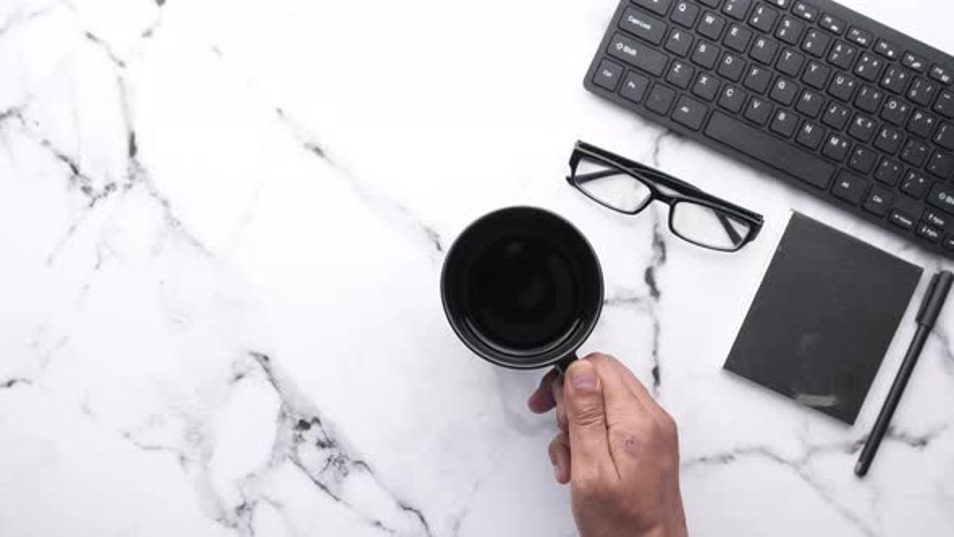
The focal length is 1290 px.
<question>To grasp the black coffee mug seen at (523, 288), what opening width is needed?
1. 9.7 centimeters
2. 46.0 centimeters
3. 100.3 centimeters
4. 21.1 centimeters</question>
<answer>1</answer>
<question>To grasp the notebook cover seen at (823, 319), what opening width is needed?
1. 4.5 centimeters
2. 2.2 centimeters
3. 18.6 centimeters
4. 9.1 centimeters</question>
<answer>4</answer>
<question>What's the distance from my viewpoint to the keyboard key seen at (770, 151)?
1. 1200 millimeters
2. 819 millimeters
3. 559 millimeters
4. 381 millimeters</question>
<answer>2</answer>
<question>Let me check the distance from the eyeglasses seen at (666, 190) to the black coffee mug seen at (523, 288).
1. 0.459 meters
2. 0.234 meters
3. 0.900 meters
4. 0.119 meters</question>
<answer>4</answer>
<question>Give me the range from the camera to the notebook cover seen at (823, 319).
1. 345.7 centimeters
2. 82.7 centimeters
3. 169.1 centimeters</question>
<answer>2</answer>
